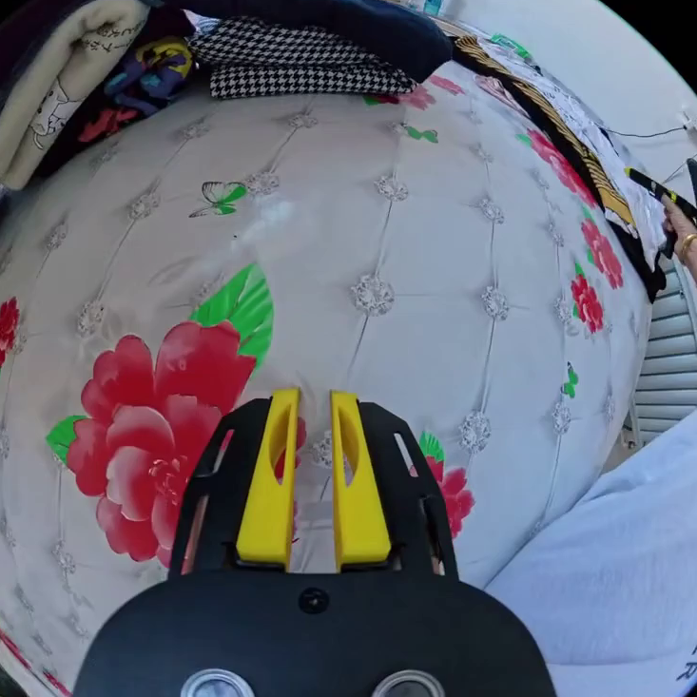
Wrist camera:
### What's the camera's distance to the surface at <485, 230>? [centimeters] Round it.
27

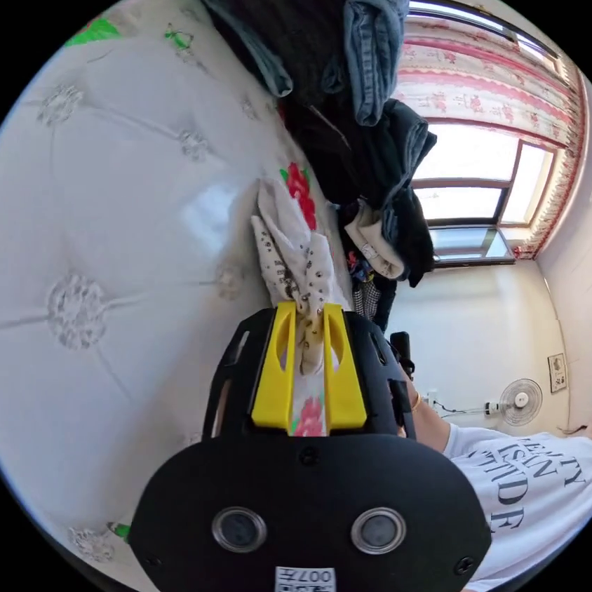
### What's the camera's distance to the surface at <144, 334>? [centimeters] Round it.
10

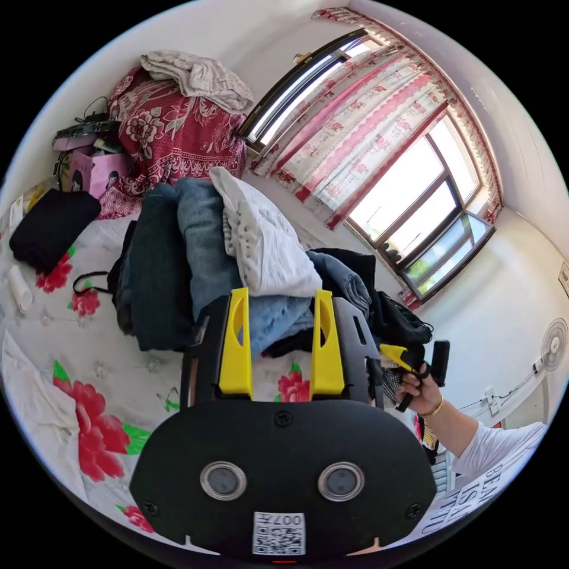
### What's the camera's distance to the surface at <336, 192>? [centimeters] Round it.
117

